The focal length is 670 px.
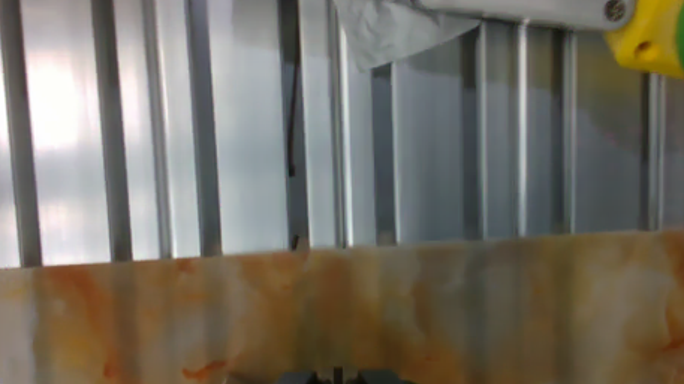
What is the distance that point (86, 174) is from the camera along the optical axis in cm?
30.1

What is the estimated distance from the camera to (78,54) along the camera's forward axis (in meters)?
0.295

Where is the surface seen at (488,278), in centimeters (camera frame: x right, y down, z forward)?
(6.7, 4.0, 30.8)

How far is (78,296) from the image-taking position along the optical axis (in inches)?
12.04

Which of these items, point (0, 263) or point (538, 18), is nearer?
point (538, 18)

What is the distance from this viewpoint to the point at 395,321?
0.309 metres

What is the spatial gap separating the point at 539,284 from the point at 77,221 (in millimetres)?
210

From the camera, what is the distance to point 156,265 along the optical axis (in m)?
0.305

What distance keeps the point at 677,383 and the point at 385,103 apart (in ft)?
0.614

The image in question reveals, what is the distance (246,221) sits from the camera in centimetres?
30.5

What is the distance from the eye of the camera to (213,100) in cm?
29.9

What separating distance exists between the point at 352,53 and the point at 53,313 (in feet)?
0.582

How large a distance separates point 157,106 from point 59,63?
1.79 inches

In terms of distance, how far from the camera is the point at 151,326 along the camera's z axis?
30.8cm

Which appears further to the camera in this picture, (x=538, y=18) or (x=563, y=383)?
(x=563, y=383)

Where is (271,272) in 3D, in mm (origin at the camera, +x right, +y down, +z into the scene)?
(-32, 37, 306)

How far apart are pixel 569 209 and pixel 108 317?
0.214 metres

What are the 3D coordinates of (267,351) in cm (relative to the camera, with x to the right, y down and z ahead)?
(-3.4, 7.3, 31.0)

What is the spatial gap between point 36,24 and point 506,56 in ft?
0.671

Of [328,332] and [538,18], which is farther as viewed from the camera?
[328,332]

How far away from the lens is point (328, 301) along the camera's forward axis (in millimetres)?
308
